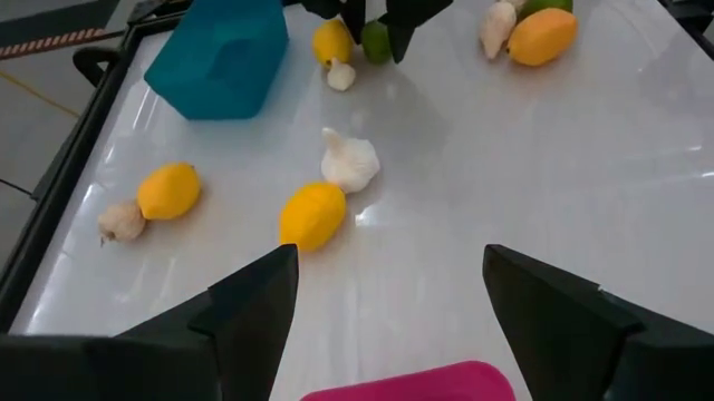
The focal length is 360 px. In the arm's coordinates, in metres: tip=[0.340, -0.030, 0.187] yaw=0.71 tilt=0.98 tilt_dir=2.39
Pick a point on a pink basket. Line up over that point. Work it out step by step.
Pink basket: pixel (470, 380)
Where the gripper would land: (417, 380)
Gap right in the image ~ 0.031 m
Gap up in the image ~ -0.010 m
Image right, in the arm's axes = (cos(yaw), sin(yaw)) = (cos(0.71), sin(0.71)) = (0.758, 0.652)
Image up, in the arm's axes = (-sin(yaw), cos(yaw)) = (-0.652, 0.758)
Move = gap right * image right + gap up * image up = 0.031 * (0.758, 0.652) + (-0.010) * (-0.652, 0.758) = (0.030, 0.013) m
New position = tip + move = (0.340, -0.030) + (0.030, 0.013) = (0.370, -0.017) m
Length of the move = sqrt(0.030**2 + 0.013**2) = 0.033 m
Lined up before the move (within 0.02 m)? 0.033 >= 0.02, so no
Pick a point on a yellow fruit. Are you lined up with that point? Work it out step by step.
Yellow fruit: pixel (170, 189)
Where the gripper would land: (417, 380)
Gap right in the image ~ -0.220 m
Gap up in the image ~ 0.168 m
Image right, in the arm's axes = (cos(yaw), sin(yaw)) = (cos(0.71), sin(0.71)) = (0.758, 0.652)
Image up, in the arm's axes = (-sin(yaw), cos(yaw)) = (-0.652, 0.758)
Move = gap right * image right + gap up * image up = -0.220 * (0.758, 0.652) + 0.168 * (-0.652, 0.758) = (-0.276, -0.016) m
New position = tip + move = (0.340, -0.030) + (-0.276, -0.016) = (0.064, -0.046) m
Length of the move = sqrt((-0.276)**2 + (-0.016)**2) = 0.276 m
Lined up (within 0.02 m)? 0.276 >= 0.02, so no
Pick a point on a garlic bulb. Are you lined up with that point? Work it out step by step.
Garlic bulb: pixel (350, 162)
Where the gripper would land: (417, 380)
Gap right in the image ~ -0.042 m
Gap up in the image ~ 0.178 m
Image right, in the arm's axes = (cos(yaw), sin(yaw)) = (cos(0.71), sin(0.71)) = (0.758, 0.652)
Image up, in the arm's axes = (-sin(yaw), cos(yaw)) = (-0.652, 0.758)
Move = gap right * image right + gap up * image up = -0.042 * (0.758, 0.652) + 0.178 * (-0.652, 0.758) = (-0.148, 0.108) m
New position = tip + move = (0.340, -0.030) + (-0.148, 0.108) = (0.192, 0.078) m
Length of the move = sqrt((-0.148)**2 + 0.108**2) = 0.183 m
Lined up (within 0.02 m)? 0.183 >= 0.02, so no
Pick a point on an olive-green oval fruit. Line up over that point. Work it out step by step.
Olive-green oval fruit: pixel (375, 35)
Where the gripper would land: (417, 380)
Gap right in the image ~ -0.012 m
Gap up in the image ~ 0.369 m
Image right, in the arm's axes = (cos(yaw), sin(yaw)) = (cos(0.71), sin(0.71)) = (0.758, 0.652)
Image up, in the arm's axes = (-sin(yaw), cos(yaw)) = (-0.652, 0.758)
Move = gap right * image right + gap up * image up = -0.012 * (0.758, 0.652) + 0.369 * (-0.652, 0.758) = (-0.250, 0.272) m
New position = tip + move = (0.340, -0.030) + (-0.250, 0.272) = (0.090, 0.242) m
Length of the move = sqrt((-0.250)**2 + 0.272**2) = 0.369 m
Lined up before the move (within 0.02 m)? 0.369 >= 0.02, so no
